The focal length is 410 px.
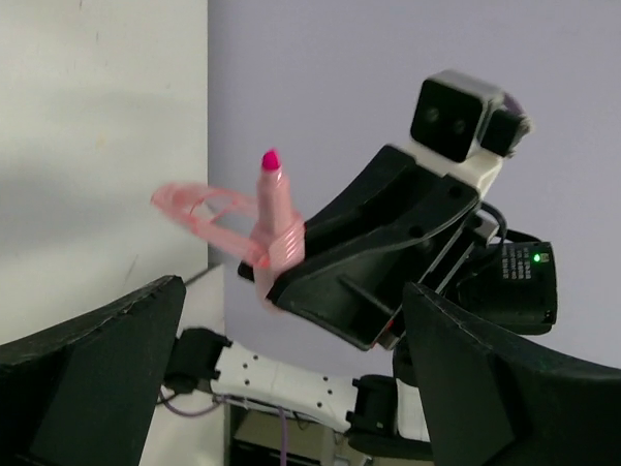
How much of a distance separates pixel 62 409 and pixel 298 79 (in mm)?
733

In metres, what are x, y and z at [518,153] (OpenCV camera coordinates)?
(0.343, -0.131, 0.672)

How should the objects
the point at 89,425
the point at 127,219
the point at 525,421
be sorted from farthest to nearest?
1. the point at 127,219
2. the point at 89,425
3. the point at 525,421

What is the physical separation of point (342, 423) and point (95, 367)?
1.619 ft

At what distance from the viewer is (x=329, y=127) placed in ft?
2.44

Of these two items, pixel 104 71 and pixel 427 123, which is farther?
pixel 104 71

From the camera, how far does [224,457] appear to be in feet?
3.30

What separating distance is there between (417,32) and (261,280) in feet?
2.15

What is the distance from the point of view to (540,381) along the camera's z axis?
60 mm

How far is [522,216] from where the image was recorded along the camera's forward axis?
0.69 meters

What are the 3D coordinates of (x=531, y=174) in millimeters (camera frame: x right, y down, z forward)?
(367, -98, 674)

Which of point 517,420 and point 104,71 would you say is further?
point 104,71

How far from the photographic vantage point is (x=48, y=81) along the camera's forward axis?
0.42 meters

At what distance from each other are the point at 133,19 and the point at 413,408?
1.983ft

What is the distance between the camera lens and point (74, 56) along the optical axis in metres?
0.45

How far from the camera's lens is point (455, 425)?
94 mm

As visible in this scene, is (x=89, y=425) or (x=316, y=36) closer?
(x=89, y=425)

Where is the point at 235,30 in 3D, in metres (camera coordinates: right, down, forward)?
(-0.138, -0.371, 0.746)

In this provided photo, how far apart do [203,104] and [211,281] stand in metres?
0.34

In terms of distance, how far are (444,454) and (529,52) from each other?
2.326 ft

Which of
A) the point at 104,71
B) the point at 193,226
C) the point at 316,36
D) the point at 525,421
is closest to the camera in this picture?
the point at 525,421

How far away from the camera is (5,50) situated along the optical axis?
1.231 feet

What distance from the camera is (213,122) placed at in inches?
31.25
